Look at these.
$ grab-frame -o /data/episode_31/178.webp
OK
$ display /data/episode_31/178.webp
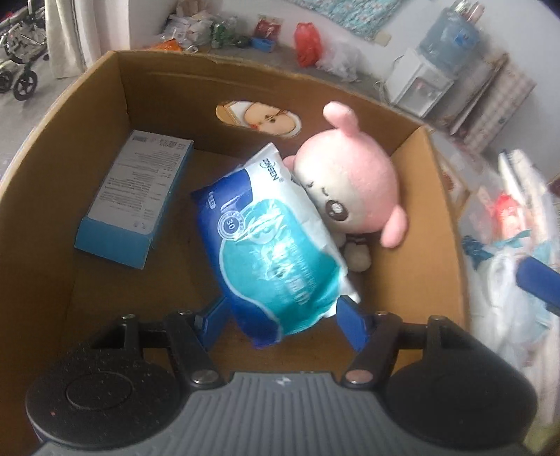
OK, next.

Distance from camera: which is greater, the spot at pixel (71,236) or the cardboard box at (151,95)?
the cardboard box at (151,95)
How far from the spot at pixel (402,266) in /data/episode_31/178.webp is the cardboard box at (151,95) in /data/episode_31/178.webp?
approx. 10.3 inches
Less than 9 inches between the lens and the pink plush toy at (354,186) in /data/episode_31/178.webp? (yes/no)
yes
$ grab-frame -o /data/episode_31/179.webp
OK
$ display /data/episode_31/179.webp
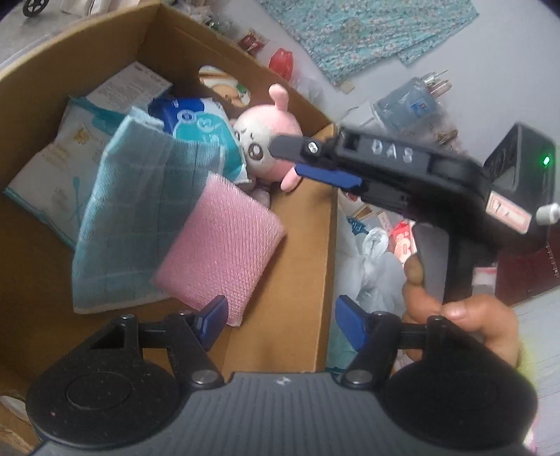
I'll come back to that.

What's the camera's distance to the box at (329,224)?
approx. 8.2 inches
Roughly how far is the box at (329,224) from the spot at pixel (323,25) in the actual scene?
approx. 66.5 inches
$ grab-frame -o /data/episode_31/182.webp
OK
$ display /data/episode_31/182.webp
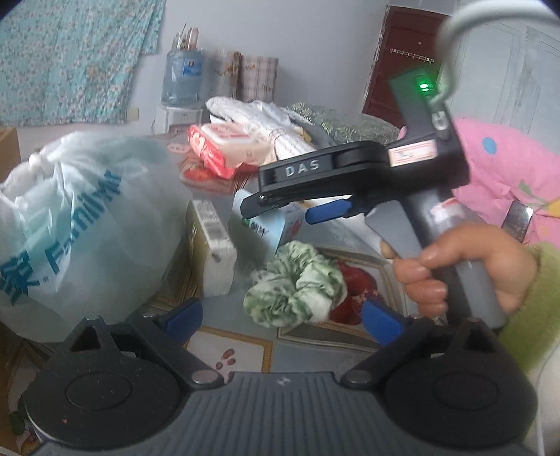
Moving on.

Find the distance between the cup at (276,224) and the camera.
approx. 9.2 inches
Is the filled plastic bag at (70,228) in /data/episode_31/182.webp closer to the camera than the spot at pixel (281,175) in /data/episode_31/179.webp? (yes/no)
yes
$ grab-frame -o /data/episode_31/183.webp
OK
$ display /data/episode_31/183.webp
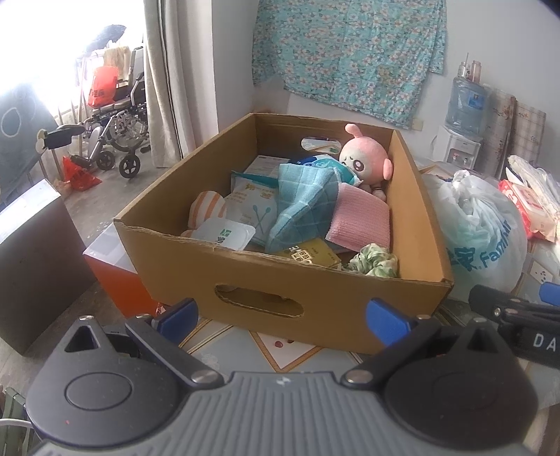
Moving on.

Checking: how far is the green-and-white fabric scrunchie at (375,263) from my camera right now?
approx. 10.6 inches
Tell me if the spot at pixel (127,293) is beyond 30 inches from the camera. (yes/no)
no
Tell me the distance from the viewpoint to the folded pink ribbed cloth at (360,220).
approx. 13.4 inches
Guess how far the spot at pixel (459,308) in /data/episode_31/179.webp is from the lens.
approx. 5.1 inches
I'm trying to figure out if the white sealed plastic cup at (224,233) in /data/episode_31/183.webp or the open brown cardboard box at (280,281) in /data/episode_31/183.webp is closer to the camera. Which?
the open brown cardboard box
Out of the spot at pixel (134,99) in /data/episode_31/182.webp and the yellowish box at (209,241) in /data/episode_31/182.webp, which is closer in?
the yellowish box at (209,241) in /data/episode_31/182.webp
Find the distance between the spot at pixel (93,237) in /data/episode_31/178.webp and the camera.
approx. 6.6 inches
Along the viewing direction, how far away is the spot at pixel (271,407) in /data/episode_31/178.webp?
approx. 2.0 inches
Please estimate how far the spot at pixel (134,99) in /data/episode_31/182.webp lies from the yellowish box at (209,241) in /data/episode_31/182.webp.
approx. 70.7 inches
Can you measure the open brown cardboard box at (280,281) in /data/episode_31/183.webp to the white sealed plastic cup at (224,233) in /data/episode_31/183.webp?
approx. 4.3 inches
